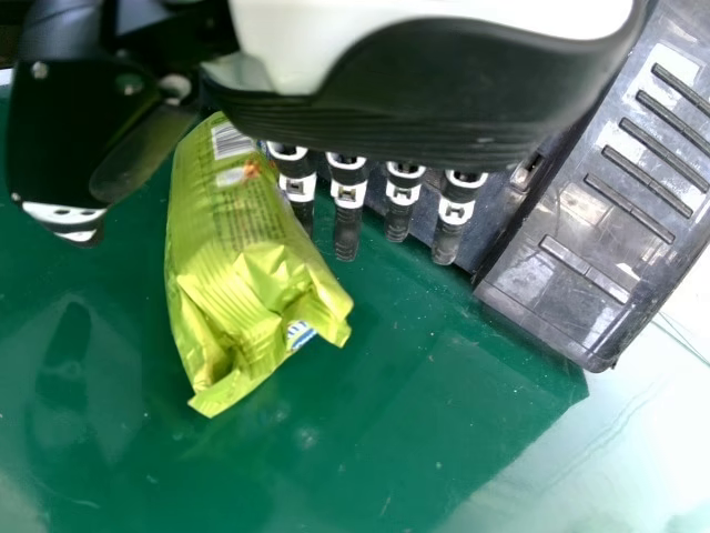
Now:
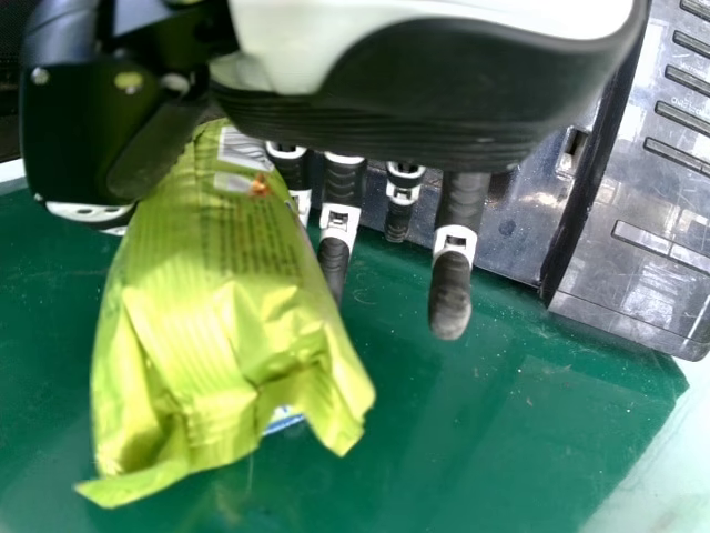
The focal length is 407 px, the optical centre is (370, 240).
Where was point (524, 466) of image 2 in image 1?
[408, 400]
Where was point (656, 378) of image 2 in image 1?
[553, 375]
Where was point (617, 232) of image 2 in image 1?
[544, 245]
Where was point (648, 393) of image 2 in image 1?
[540, 385]
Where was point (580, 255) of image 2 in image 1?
[509, 256]
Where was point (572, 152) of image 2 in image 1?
[530, 169]
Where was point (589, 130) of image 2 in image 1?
[546, 155]
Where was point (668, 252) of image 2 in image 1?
[585, 272]
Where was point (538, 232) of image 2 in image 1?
[483, 229]
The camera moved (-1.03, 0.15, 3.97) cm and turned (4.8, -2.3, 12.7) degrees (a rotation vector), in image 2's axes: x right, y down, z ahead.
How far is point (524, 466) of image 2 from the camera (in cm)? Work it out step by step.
Same point in image 1: (408, 400)
Lens distortion: too large to triangulate
Depth ≈ 10.4 cm
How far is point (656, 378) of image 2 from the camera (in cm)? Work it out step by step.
Same point in image 1: (553, 375)
Lens distortion: too large to triangulate
Depth ≈ 16.3 cm
